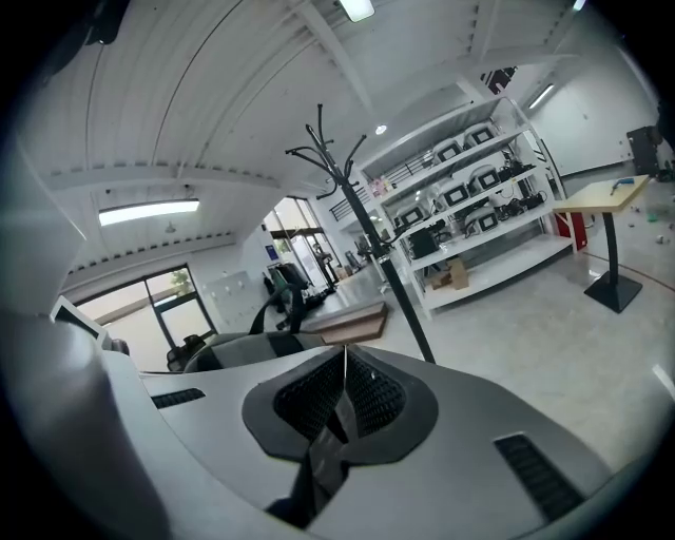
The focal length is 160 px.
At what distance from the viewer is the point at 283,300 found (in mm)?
3667

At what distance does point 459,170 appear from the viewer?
1.548 metres

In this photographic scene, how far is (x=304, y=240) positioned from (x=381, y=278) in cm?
366.4

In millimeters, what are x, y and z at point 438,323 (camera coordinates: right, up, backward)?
(1022, -591, -1514)

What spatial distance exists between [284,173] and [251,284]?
223.5 centimetres

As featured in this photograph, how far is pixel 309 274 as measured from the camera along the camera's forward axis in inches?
228.89

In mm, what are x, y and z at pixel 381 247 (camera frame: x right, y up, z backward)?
(163, 89, -663)

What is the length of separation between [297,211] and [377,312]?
19.833 ft

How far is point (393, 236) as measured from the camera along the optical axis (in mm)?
1574

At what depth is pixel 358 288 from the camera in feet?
12.318

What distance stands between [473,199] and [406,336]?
154.5 centimetres

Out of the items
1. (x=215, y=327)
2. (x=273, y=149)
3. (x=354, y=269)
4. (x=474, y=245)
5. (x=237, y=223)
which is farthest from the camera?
(x=354, y=269)

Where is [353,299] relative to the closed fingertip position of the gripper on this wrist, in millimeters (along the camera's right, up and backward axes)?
(222, -552, -2983)

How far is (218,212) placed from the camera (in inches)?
93.79

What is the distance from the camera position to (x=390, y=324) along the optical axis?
201.6cm

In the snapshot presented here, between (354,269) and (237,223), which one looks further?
(354,269)

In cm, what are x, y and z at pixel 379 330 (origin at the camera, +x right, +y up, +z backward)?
(45.0, -77.6, -188.0)

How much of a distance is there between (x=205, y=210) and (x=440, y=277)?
3715 millimetres

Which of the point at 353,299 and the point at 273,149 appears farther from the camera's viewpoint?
the point at 353,299

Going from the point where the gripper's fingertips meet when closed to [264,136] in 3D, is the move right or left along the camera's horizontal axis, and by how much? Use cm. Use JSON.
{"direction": "left", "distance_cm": 97.0}

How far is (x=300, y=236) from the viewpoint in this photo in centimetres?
592.6

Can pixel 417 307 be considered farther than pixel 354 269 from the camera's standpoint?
No

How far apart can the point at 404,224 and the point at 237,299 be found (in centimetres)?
303.2

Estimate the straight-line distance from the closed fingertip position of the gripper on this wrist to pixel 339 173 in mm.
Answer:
704

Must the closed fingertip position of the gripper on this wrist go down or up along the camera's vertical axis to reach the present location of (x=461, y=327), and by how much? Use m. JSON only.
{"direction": "down", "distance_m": 0.506}

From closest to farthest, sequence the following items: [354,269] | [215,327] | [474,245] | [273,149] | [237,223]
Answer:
[474,245], [273,149], [215,327], [237,223], [354,269]

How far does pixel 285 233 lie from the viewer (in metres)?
5.381
